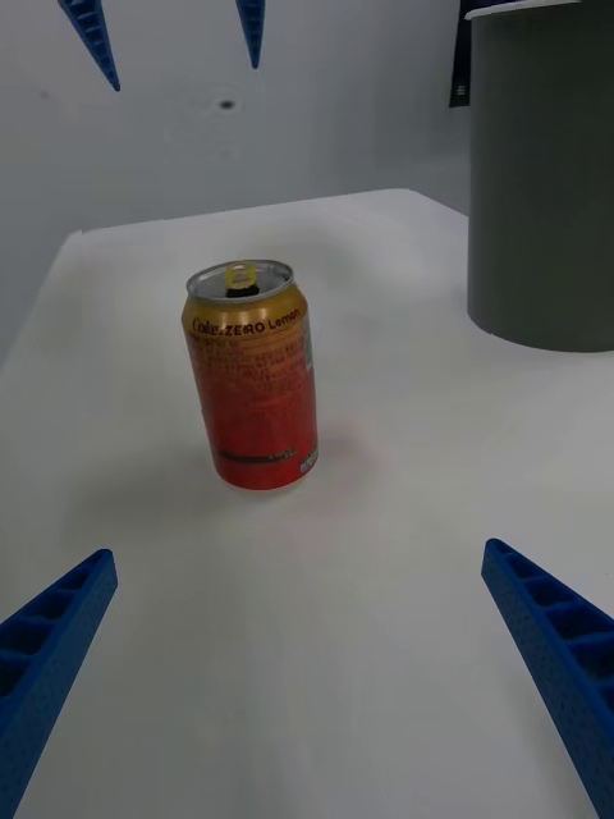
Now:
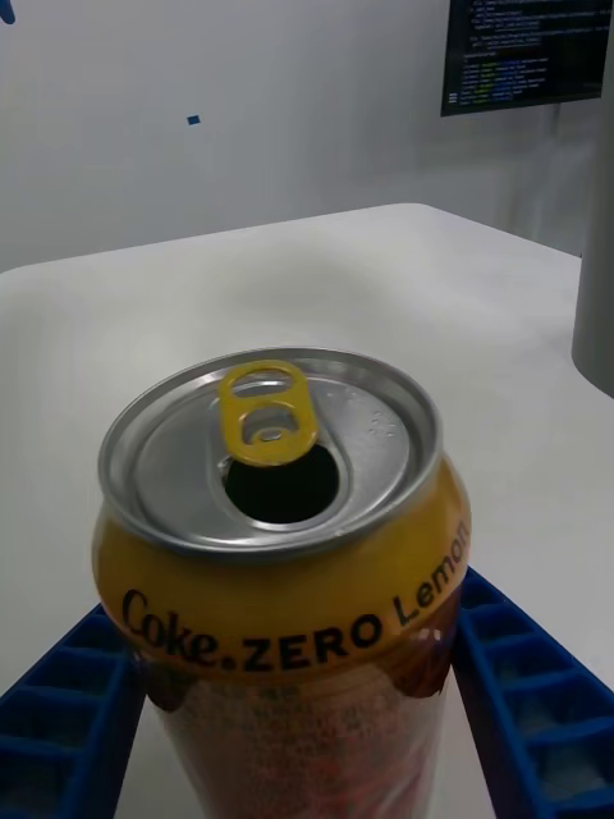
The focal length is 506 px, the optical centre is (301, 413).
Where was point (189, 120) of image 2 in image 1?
[222, 102]
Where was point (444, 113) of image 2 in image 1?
[452, 104]
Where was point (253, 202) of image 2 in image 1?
[277, 179]
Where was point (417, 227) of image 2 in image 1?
[399, 209]
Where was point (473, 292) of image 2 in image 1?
[420, 262]
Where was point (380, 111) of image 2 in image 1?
[397, 99]
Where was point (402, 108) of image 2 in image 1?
[418, 95]
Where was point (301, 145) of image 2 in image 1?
[322, 127]
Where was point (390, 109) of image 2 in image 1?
[407, 96]
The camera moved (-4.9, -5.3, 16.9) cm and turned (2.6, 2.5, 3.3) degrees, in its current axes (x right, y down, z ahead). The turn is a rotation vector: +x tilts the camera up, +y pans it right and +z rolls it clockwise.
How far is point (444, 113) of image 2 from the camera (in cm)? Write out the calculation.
In image 1: (452, 104)
Lens distortion: small
Without the rotation = (452, 104) rotated by (-2.6, -2.5, -3.3) degrees = (408, 131)
Parallax in x = 408 - 444 = -36 px
Pixels from centre = 408 - 301 = 107 px
Depth = (focal length · move right - pixels from centre · move ahead) / parallax = (506 · (-4.9) - 107 · 16.9) / (-36) = (-2479.4 - 1808.3) / (-36) = -4287.7 / (-36) = 119.1 cm
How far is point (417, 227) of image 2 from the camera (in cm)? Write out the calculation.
In image 1: (399, 209)
Lens distortion: small
Without the rotation = (399, 209) rotated by (-2.6, -2.5, -3.3) degrees = (364, 232)
Parallax in x = 364 - 417 = -53 px
Pixels from centre = 364 - 301 = 63 px
Depth = (focal length · move right - pixels from centre · move ahead) / parallax = (506 · (-4.9) - 63 · 16.9) / (-53) = (-2479.4 - 1064.7) / (-53) = -3544.1 / (-53) = 66.9 cm
